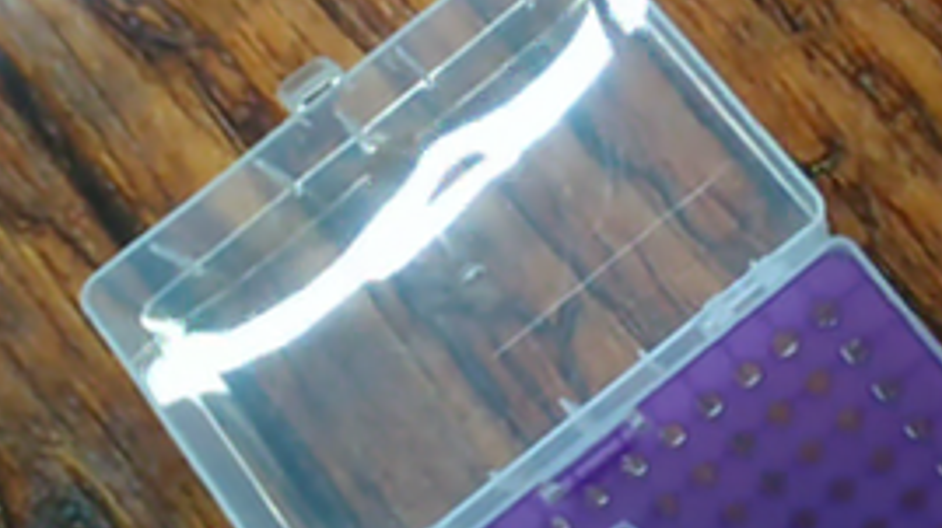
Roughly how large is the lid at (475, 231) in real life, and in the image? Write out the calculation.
True size ~ 13.6 cm
Edge pixels: (200, 468), (692, 47)
Size in pixels = sqrt((692 - 200)**2 + (468 - 47)**2) = 648 px
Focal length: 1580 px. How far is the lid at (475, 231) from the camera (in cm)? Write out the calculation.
Depth = focal length * true size / size in pixels = 1580 * 13.6 / 648 = 33.2 cm
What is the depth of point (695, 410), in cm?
28.4
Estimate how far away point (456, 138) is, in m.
0.333
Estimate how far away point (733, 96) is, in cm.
33.1
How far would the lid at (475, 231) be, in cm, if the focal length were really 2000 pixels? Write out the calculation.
Depth = focal length * true size / size in pixels = 2000 * 13.6 / 648 = 42.0 cm
